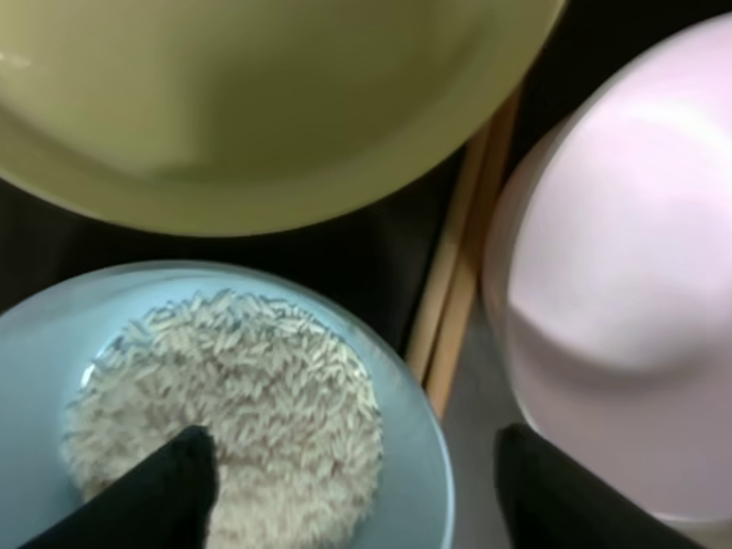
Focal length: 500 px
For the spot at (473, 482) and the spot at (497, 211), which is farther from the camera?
The spot at (473, 482)
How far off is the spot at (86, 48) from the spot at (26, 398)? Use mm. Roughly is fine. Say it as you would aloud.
Ninety-six millimetres
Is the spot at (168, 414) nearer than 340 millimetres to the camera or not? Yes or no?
Yes
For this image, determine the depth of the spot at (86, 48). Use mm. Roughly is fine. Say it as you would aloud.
One hundred twenty-nine millimetres
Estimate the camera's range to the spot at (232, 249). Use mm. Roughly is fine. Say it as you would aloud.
One hundred forty-six millimetres
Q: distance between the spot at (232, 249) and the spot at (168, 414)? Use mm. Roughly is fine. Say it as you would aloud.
Fifty-three millimetres
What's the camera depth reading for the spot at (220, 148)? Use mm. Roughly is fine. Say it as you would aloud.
One hundred thirty-eight millimetres
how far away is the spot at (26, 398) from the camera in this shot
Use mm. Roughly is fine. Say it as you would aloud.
One hundred thirty-two millimetres
